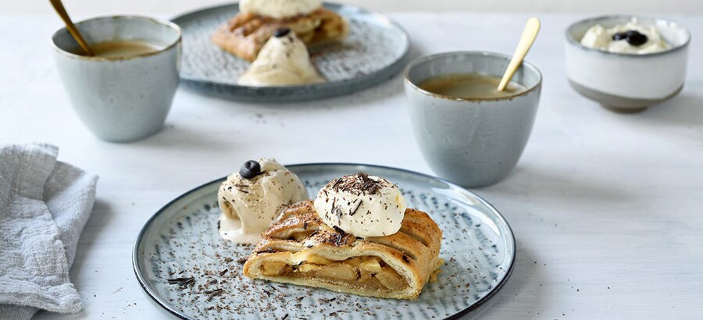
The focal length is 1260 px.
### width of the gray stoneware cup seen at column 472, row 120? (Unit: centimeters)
approx. 9.2 centimetres

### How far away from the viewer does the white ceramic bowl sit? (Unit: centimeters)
approx. 91.4 centimetres

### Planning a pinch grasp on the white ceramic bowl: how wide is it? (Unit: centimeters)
approx. 8.6 centimetres

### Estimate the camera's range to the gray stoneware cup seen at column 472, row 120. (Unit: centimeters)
approx. 81.2 centimetres

